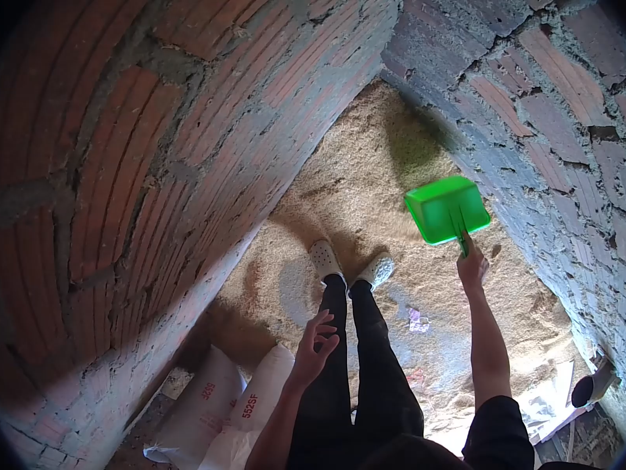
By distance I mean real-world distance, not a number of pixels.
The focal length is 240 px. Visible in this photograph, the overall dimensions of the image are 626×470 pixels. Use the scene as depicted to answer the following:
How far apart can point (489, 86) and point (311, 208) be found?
785 mm

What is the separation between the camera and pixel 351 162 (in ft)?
2.633

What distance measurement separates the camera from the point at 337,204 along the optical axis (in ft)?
3.108

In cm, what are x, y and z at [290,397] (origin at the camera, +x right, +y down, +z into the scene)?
(-4.6, 32.3, 39.7)

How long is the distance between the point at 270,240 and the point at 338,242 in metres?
0.325

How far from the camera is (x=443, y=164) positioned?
821 mm

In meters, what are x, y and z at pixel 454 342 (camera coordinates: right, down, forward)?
(0.900, 0.681, 1.227)

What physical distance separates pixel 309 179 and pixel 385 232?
1.397 feet

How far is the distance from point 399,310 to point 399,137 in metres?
0.898

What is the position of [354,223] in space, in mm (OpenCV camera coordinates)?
(181, -51, 1044)

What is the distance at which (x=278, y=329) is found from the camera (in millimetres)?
1331

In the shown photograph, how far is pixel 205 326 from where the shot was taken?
1432 millimetres

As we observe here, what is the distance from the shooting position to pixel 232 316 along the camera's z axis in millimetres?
1375

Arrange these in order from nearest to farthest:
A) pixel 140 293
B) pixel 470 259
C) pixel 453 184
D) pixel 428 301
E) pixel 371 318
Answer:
pixel 140 293, pixel 470 259, pixel 453 184, pixel 371 318, pixel 428 301

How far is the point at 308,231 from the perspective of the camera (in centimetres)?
110.5

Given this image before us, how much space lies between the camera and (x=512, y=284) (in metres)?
1.045

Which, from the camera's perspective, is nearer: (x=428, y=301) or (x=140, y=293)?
(x=140, y=293)

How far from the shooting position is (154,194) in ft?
0.598

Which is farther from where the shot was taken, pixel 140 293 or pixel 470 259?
pixel 470 259

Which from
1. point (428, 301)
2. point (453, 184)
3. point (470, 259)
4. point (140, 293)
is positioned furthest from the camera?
point (428, 301)

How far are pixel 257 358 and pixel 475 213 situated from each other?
1479mm

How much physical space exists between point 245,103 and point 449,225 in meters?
0.625
